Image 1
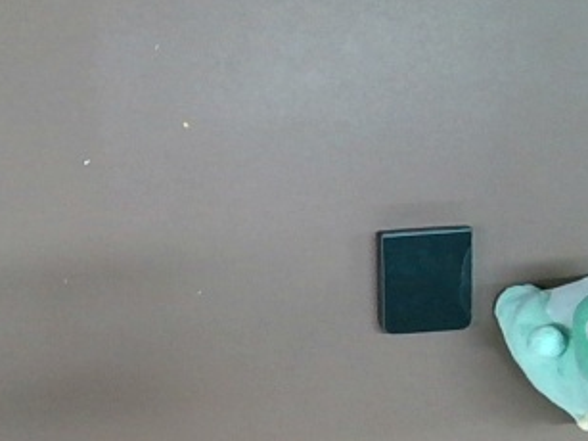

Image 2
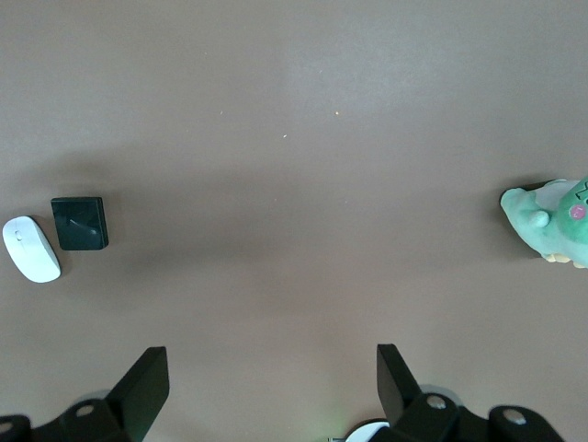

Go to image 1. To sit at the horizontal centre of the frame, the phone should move left.
